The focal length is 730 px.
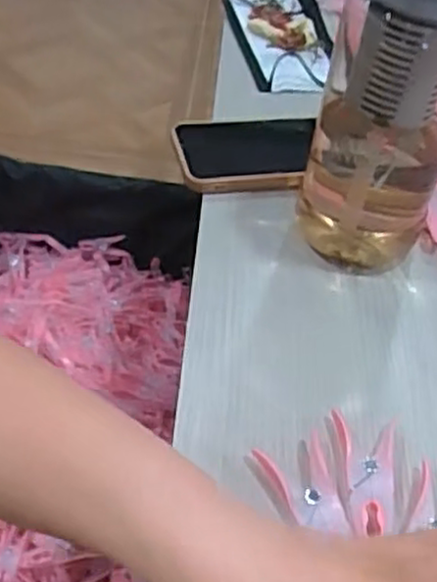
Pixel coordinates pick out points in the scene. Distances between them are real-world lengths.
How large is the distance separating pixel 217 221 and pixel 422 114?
155mm

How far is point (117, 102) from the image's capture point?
1.898 m

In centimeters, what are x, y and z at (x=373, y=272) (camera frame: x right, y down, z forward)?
(10.0, -1.1, 47.0)

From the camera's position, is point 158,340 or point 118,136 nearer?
point 158,340

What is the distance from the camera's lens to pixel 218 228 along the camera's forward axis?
49.5 cm

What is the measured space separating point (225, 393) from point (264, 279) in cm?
9.2

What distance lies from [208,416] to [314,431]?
56mm

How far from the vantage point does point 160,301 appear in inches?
41.17

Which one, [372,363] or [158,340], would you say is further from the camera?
[158,340]

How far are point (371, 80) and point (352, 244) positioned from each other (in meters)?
0.105

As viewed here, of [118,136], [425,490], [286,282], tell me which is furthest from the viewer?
[118,136]

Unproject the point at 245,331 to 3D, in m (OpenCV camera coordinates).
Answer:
(0.016, 0.025, 0.430)

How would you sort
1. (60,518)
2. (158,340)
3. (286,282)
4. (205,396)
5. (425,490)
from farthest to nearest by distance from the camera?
1. (158,340)
2. (286,282)
3. (205,396)
4. (425,490)
5. (60,518)

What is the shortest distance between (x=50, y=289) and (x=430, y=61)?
2.401ft

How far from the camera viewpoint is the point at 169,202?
1081mm

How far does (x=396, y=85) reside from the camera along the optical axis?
399 mm

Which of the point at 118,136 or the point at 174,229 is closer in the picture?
the point at 174,229

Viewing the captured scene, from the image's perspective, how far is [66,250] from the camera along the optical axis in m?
1.147

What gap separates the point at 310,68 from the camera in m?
0.642

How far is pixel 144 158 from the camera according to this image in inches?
68.22

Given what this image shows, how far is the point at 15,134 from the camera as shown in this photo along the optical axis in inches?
69.89

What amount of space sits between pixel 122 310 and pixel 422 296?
605mm

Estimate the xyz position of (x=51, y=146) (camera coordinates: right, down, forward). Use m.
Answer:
(-0.397, -0.341, 1.772)
